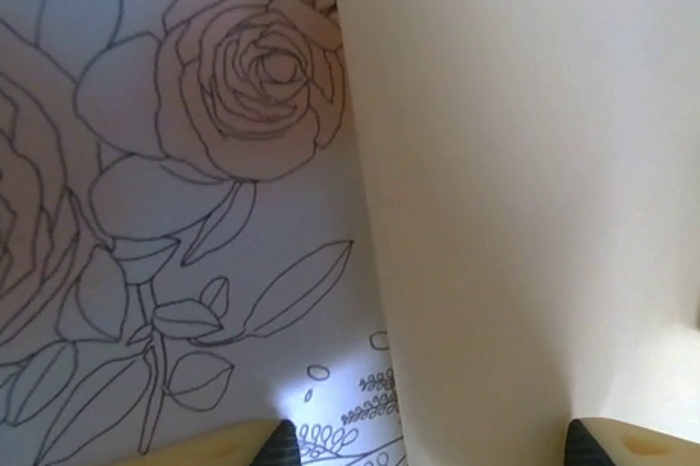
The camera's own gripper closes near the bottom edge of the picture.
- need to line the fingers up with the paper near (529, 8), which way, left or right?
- Right.
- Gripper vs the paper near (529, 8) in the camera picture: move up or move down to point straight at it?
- Up.
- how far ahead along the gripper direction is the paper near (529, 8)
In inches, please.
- Roughly 0.7 in.
